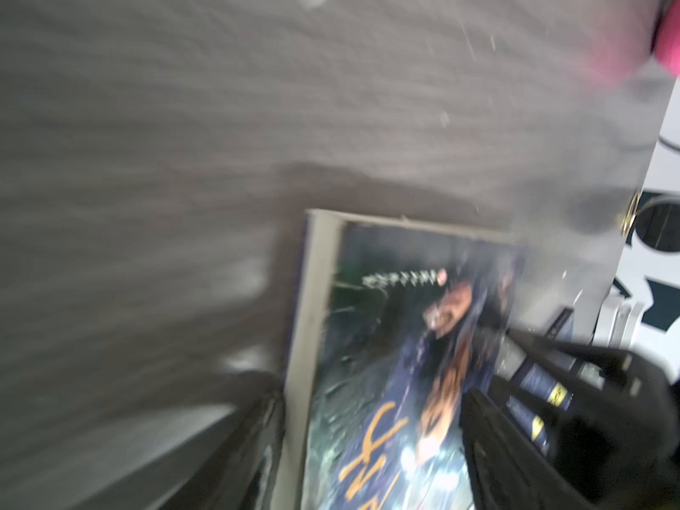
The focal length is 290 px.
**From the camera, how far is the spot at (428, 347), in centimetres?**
12.2

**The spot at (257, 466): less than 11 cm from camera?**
yep

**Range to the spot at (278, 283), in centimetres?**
9.0

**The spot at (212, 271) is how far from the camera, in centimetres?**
7.8

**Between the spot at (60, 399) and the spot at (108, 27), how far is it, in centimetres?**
7.0

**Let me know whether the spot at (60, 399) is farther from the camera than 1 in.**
yep

